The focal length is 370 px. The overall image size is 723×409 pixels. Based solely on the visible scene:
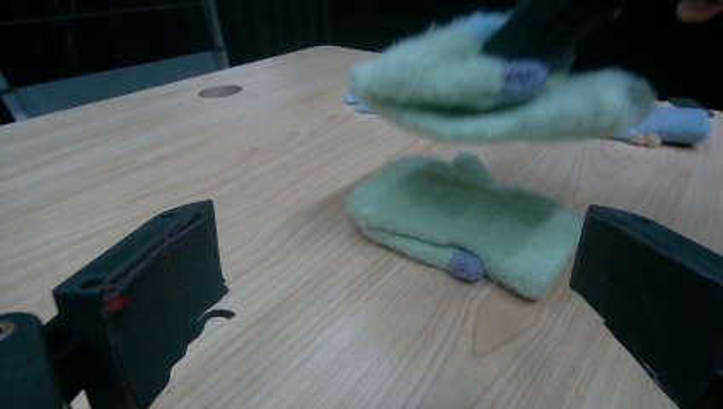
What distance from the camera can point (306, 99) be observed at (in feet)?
1.32

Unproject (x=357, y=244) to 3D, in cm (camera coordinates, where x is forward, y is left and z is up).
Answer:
(20.0, 0.2, -2.1)

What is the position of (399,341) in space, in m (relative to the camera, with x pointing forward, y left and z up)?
(0.150, -0.016, -0.055)

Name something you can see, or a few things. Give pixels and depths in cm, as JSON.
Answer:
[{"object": "raised green glove", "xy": [502, 91], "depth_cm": 13.5}]

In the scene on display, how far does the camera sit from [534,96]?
133 millimetres

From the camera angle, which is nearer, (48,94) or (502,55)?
(502,55)

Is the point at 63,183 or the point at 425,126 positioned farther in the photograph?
the point at 63,183

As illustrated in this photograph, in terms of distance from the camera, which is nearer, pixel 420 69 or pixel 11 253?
pixel 420 69

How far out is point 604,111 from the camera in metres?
0.12

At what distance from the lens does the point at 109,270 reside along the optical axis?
0.06m

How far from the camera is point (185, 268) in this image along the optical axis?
76mm

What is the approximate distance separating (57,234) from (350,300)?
18.2 centimetres

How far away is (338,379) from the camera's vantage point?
137 millimetres

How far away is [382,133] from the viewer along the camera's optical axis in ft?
1.04

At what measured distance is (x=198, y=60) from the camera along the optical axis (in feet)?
5.19

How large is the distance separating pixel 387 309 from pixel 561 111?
0.10m

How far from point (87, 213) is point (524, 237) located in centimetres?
25.6

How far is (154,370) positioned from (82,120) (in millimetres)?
412
